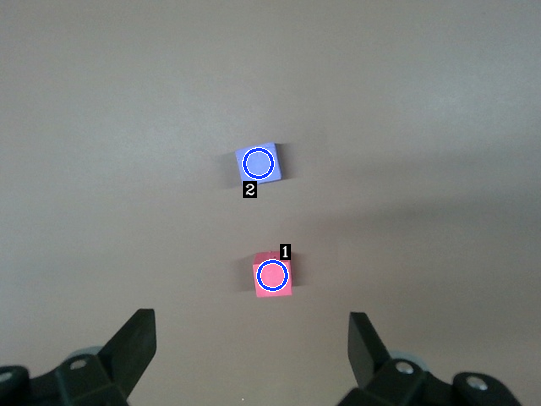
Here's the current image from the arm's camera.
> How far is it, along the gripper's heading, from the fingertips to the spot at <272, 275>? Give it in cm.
37.8 centimetres
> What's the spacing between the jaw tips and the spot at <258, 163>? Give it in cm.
37.3 centimetres
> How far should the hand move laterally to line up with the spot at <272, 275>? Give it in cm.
0.9 centimetres to the right
